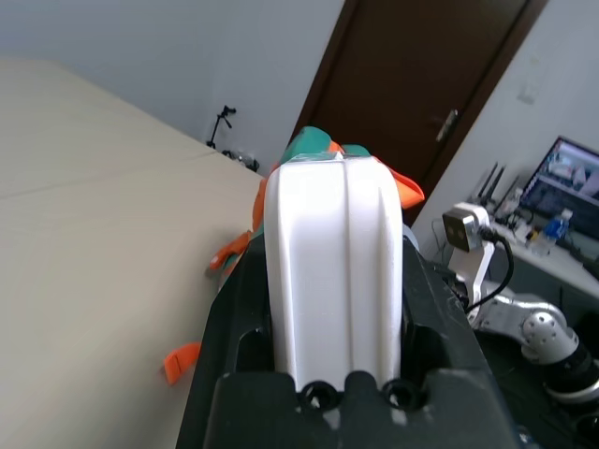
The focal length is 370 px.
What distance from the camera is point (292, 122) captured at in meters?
2.56

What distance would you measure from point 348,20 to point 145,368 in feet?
7.79

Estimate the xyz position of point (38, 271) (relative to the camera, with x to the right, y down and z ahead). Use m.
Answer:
(-0.275, 0.045, 0.385)

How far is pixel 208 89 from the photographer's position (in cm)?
252.2

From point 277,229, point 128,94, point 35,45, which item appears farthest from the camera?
point 128,94

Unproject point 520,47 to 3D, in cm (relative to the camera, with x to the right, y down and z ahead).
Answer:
(122.5, -101.3, 205.1)

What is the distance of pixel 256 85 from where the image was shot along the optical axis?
2540 mm

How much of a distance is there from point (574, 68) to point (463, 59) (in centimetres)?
57.2

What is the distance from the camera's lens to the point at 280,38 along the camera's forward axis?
238.5 centimetres

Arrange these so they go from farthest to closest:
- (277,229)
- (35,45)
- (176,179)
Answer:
1. (35,45)
2. (176,179)
3. (277,229)

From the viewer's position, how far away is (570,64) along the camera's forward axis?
6.619 feet

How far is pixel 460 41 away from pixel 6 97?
2.21m

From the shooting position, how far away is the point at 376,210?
0.268ft

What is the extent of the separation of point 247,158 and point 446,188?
1377 mm

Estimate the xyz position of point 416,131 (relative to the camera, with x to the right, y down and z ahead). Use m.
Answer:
(0.739, -0.619, 2.358)

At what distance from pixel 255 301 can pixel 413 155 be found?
249.0cm

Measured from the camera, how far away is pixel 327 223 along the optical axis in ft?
0.27

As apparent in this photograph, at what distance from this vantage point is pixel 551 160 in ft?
6.21

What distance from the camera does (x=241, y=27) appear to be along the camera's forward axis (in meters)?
2.42

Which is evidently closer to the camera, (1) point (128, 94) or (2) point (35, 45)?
(2) point (35, 45)

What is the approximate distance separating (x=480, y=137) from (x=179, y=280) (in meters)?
2.27

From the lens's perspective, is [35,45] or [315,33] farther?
[315,33]

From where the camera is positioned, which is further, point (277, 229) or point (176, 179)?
point (176, 179)
